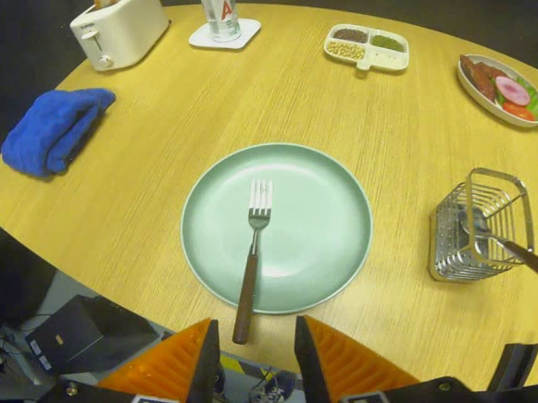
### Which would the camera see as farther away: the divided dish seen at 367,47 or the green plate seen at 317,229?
The divided dish, it's more distant.

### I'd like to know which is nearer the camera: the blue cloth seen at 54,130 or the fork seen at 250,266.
The fork is nearer the lens.

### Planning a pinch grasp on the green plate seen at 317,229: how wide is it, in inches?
About 8.3in across.

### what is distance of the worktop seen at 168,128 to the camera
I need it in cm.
Around 44.5cm.

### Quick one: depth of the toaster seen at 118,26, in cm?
Roughly 45.0cm.

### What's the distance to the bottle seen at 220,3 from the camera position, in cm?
The camera is 44.8cm from the bottle seen at 220,3.

